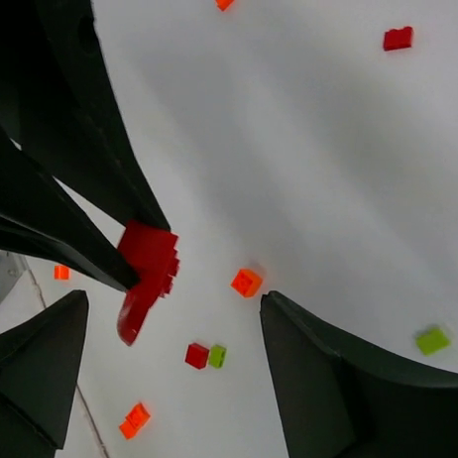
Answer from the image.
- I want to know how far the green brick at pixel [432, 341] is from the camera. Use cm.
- 22.7 cm.
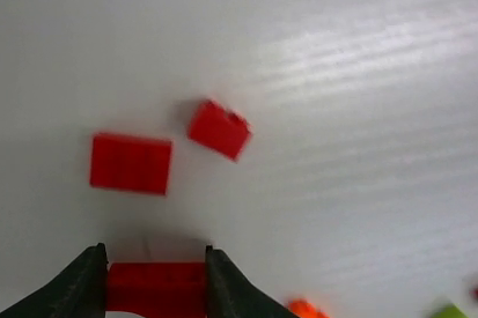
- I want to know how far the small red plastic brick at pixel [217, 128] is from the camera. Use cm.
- 12.7 cm.
